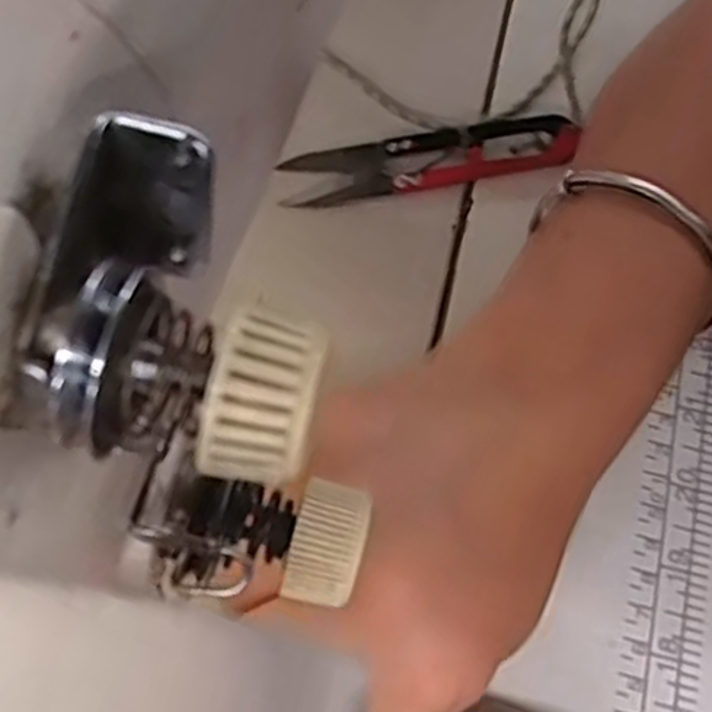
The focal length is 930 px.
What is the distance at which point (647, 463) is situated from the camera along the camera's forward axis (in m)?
0.300

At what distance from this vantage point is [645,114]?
0.275 metres

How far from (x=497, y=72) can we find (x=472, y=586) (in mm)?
211

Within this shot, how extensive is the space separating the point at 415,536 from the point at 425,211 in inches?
5.71

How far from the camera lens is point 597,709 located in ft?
0.908

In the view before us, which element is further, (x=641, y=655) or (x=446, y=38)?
(x=446, y=38)

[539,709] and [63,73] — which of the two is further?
[539,709]

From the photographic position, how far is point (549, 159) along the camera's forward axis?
0.324 m

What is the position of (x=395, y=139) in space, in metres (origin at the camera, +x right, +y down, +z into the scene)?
(0.014, -0.078, 0.327)

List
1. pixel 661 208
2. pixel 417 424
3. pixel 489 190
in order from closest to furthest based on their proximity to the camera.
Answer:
pixel 417 424
pixel 661 208
pixel 489 190

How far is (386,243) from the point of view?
31.7 centimetres

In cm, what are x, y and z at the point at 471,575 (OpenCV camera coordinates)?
(2.5, 4.8, 21.1)

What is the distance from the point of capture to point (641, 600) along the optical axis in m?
0.287

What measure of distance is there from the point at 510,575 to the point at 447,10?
0.225 m

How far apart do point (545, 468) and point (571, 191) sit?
0.089 m

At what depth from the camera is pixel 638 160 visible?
26.6 centimetres

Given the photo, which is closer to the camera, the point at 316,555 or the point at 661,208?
the point at 316,555

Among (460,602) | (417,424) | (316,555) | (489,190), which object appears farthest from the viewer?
(489,190)

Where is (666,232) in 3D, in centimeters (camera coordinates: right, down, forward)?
(8.7, -3.5, 25.7)

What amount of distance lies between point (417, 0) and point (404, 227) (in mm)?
95

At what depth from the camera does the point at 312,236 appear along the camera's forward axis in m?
0.314

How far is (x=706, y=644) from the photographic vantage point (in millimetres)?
284
